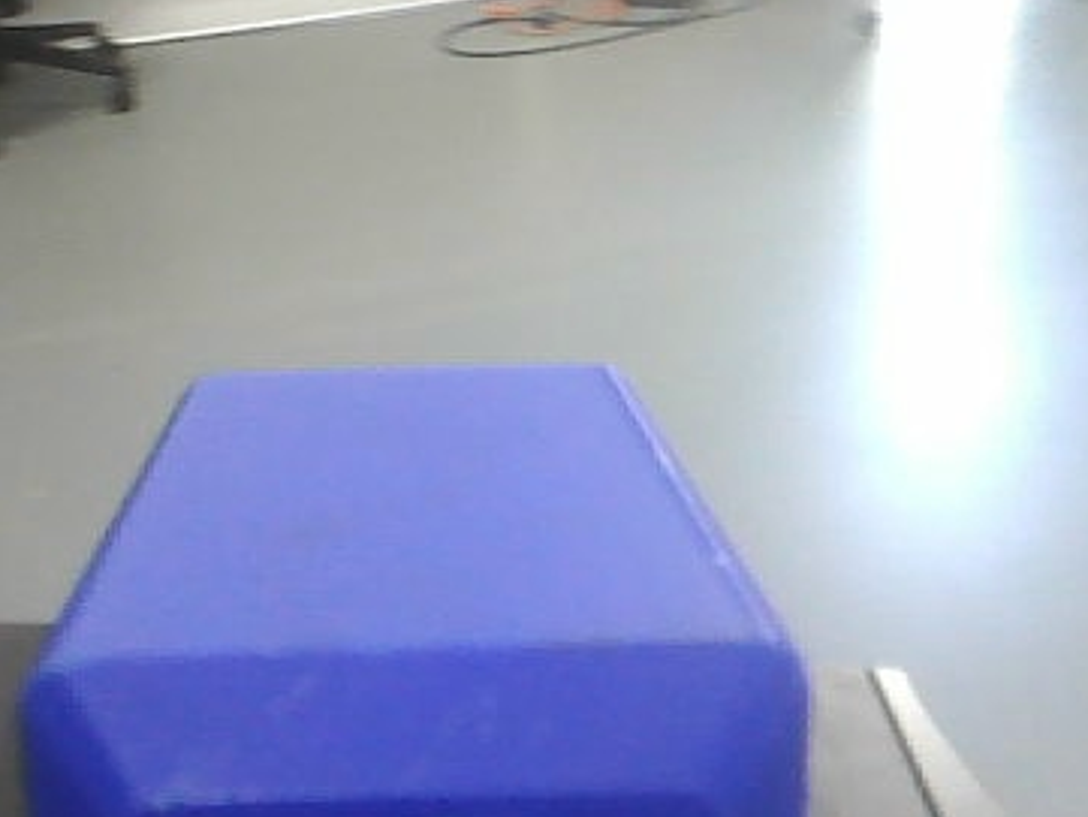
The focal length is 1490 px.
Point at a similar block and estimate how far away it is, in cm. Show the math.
Pixel: (414, 709)
Endpoints: (31, 794), (800, 794)
Apparent size = 800 - 31 = 769 px
Real size ~ 4.2 cm
Depth = focal length * real size / apparent size = 1490 * 4.2 / 769 = 8.1 cm
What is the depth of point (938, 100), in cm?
280.0
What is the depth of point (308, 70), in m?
3.329
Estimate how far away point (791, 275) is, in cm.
230.6
